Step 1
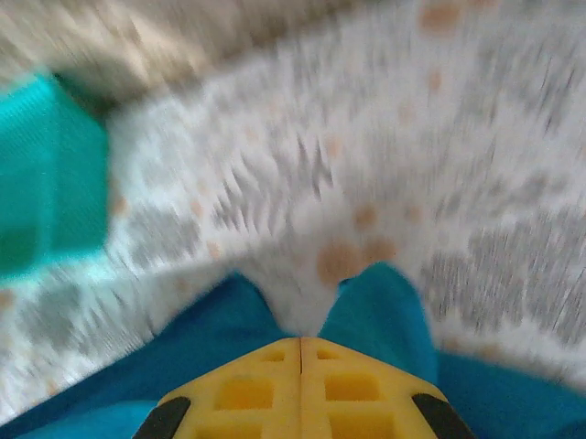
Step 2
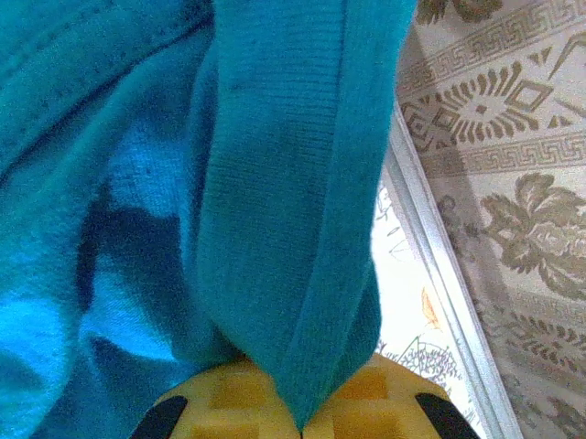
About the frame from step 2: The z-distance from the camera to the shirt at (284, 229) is 7.4 centimeters.
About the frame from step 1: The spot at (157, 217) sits 46.9 centimeters from the camera.
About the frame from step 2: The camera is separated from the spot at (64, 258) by 8.1 centimeters.
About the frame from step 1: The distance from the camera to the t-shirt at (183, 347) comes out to 37.1 centimeters.
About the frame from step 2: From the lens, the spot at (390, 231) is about 16.5 centimeters away.
